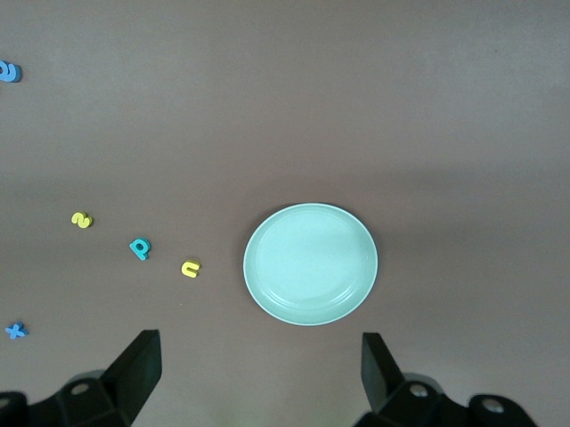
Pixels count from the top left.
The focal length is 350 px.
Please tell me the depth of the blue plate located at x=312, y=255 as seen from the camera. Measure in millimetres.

About 526 millimetres

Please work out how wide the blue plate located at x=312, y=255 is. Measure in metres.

About 0.197 metres

